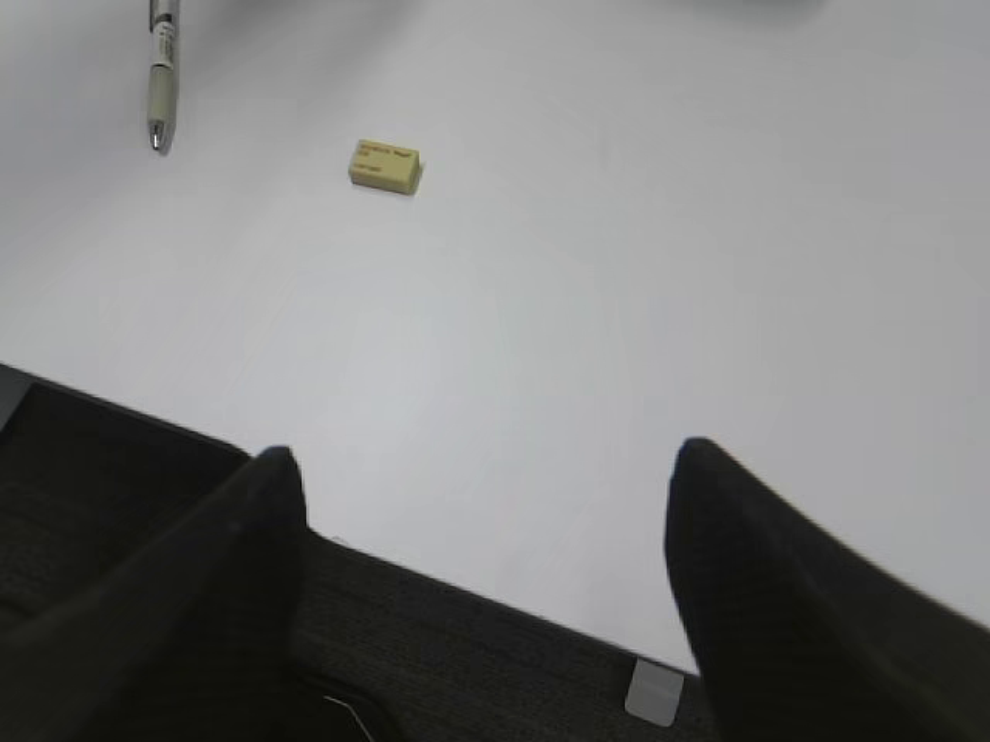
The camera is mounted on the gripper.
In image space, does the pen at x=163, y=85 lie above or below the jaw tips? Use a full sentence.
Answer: In the image, the pen at x=163, y=85 is above the jaw tips.
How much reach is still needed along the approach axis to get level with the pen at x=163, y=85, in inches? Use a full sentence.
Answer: Looking down the gripper's axis, the fingertips are behind the pen at x=163, y=85 by 13.1 inches.
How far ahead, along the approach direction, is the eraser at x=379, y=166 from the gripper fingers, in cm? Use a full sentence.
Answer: Only counting the approach direction, the eraser at x=379, y=166 is forward of the fingertip plane by 28.5 centimeters.
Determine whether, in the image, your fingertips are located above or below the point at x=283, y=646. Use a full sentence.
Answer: The fingertips appear above the point at x=283, y=646 in the image.
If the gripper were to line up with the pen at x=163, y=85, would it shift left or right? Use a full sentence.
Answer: The lateral correction needed for the pen at x=163, y=85 is to the left.
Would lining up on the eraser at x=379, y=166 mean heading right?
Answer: no
